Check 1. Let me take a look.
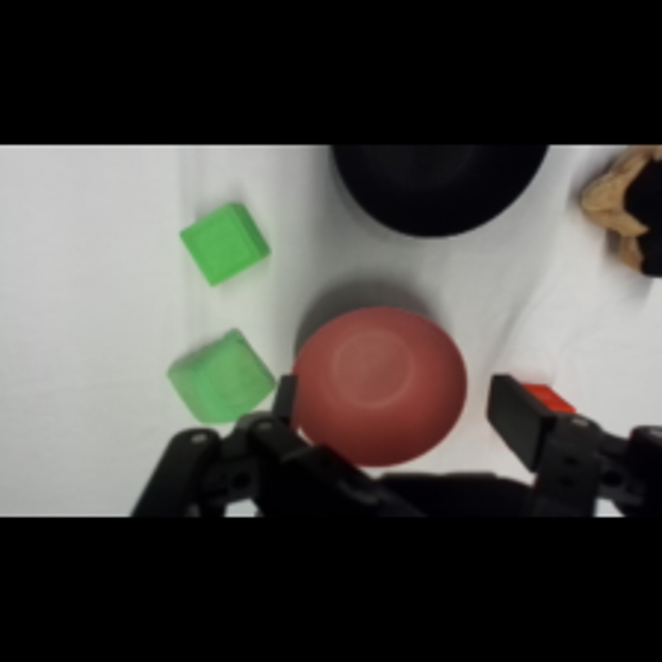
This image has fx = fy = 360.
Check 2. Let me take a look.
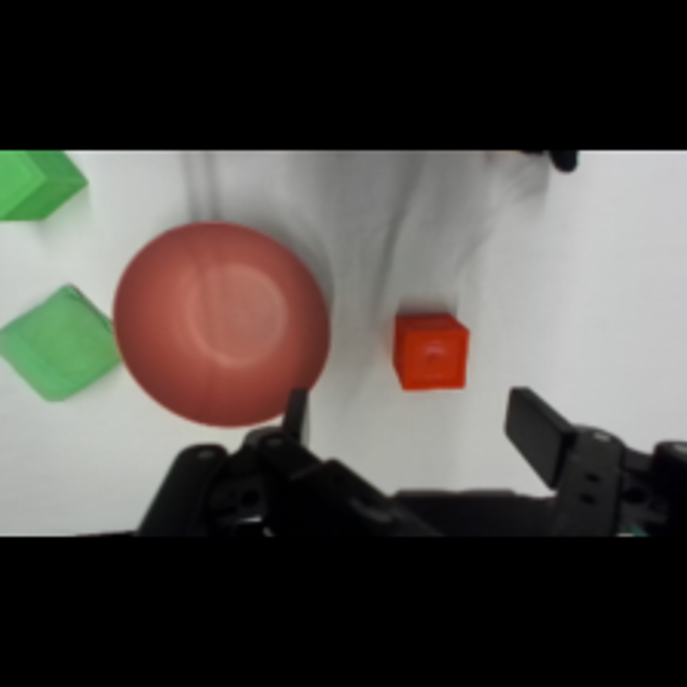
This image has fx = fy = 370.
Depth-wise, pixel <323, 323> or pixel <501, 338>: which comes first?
Pixel <323, 323>.

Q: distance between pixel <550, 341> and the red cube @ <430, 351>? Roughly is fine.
14 centimeters.

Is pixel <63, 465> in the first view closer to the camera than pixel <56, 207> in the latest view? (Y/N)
N.

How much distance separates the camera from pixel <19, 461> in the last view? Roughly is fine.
40 centimeters.

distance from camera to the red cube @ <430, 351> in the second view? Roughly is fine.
32 centimeters.

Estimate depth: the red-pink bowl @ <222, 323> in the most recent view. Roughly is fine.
35 centimeters.

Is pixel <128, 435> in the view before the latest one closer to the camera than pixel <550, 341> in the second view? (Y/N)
N.

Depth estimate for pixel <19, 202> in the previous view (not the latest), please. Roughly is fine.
36 centimeters.

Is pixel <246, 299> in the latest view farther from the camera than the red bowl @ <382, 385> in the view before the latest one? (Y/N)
N.

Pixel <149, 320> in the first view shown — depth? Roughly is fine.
39 centimeters.

